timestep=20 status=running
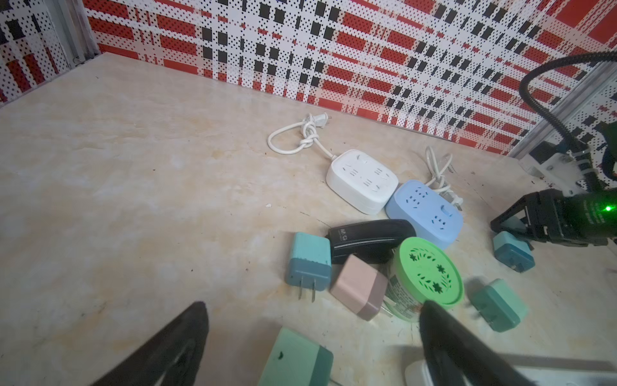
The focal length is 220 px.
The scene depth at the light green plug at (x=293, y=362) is 0.152 meters.
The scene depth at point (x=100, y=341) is 0.151 meters.
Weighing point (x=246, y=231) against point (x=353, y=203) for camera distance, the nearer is point (x=246, y=231).
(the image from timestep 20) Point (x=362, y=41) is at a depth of 0.502 meters.
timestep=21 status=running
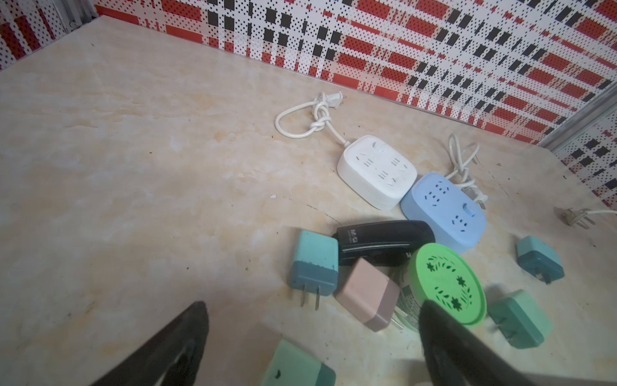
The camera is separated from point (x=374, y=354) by 0.183 meters.
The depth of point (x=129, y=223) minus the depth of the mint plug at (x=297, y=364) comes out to 0.048 meters.
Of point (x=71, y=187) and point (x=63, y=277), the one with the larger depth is point (x=71, y=187).
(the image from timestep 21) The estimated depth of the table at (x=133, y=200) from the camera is 0.205 meters.
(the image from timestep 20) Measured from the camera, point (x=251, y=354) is 0.170 meters away.
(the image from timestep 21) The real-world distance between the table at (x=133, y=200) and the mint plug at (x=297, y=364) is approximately 0.198 meters.
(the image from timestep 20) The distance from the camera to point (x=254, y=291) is 0.203 meters.
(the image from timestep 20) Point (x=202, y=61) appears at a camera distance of 0.488 meters.
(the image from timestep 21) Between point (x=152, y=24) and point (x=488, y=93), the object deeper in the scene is point (x=488, y=93).
